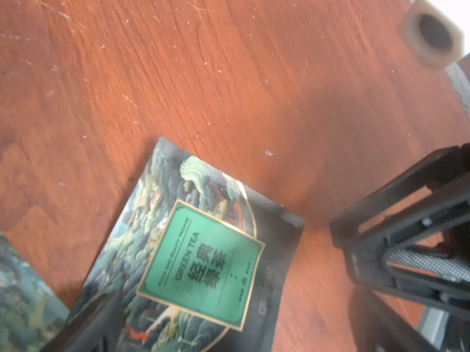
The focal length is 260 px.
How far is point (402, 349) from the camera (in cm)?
6.7
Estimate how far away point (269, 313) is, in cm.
13.3
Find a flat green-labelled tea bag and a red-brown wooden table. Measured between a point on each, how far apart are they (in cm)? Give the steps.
Flat green-labelled tea bag: at (201, 263), depth ≈ 12.3 cm
Red-brown wooden table: at (113, 54), depth ≈ 13.1 cm
Difference across the image ≈ 10.5 cm
Depth difference = 13.1 - 12.3 = 0.8 cm
Total distance = √(difference across the image² + depth difference²) = √(10.5² + 0.8²) = 10.5 cm
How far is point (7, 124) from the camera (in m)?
0.10
